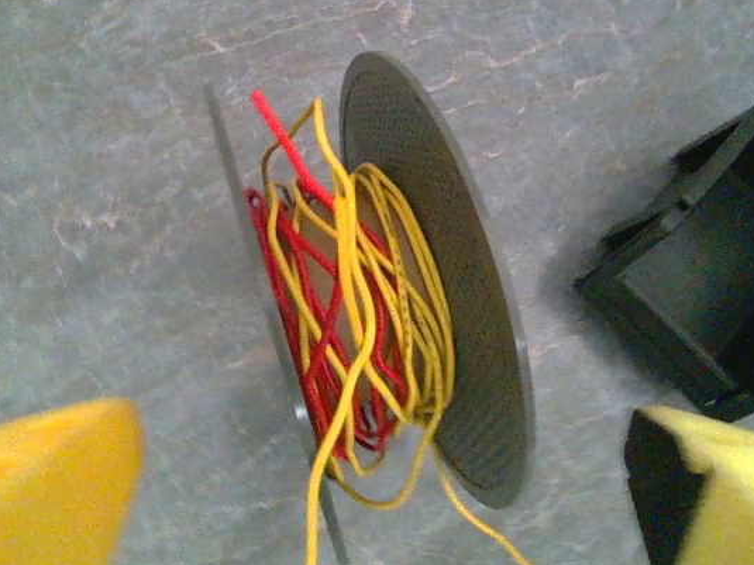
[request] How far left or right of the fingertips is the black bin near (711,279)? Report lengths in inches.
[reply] Roughly 9.1in right.
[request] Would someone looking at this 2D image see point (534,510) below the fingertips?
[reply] Yes.
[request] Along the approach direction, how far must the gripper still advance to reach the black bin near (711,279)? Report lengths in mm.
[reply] 265mm ahead.
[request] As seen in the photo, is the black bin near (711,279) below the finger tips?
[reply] No.
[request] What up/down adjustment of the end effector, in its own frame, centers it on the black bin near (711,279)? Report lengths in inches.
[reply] You'd move 4.9in down.
